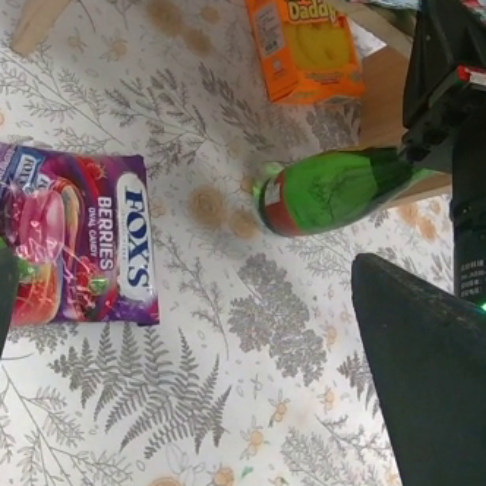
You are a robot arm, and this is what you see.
[request] By how much, and which way, is the magenta candy bag at pixel (70, 212) off to the side of the gripper? Tell me briefly.
[reply] Something like 8.1 cm left.
[request] After a 40 cm push forward along its pointing axis, is the end effector still shy of the magenta candy bag at pixel (70, 212)? Return a boolean.
[reply] False
[request] does the gripper need to shift left to line up with the green bottle at pixel (334, 188)
Return a boolean.
[reply] False
[request] Robot, how far forward along the gripper's pointing direction is the green bottle at pixel (334, 188) from your fingertips? Tell me briefly.
[reply] Estimated 22.2 cm.
